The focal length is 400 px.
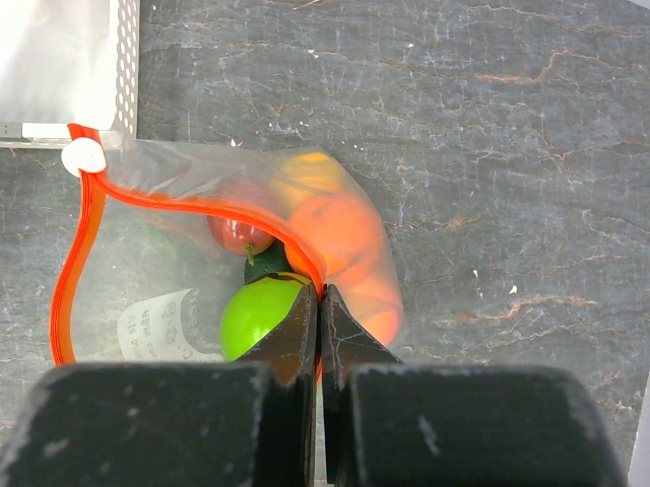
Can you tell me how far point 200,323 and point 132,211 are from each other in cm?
12.5

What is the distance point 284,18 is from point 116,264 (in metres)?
0.301

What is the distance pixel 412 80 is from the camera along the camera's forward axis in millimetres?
428

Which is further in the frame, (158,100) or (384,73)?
(384,73)

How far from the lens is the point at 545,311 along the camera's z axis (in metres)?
0.430

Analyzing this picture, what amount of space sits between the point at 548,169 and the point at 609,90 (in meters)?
0.130

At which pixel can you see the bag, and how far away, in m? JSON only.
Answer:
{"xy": [153, 274], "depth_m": 0.375}

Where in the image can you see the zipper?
(236, 214)

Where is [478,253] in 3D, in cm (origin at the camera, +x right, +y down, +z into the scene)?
(16.5, 0.9, 42.4)

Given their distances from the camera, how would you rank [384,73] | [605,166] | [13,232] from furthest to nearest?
[605,166]
[384,73]
[13,232]

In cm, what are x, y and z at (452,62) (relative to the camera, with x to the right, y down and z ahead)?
(14.1, -20.2, 43.6)

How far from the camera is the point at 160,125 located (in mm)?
387

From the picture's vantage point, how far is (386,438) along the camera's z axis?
3.1cm

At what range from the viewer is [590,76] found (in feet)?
1.508

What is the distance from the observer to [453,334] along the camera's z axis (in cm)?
41.3

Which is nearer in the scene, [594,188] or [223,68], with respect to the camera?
[223,68]

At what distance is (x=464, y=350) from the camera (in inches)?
16.28

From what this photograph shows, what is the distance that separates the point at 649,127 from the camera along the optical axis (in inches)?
18.34

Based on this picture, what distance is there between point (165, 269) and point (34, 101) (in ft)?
0.659
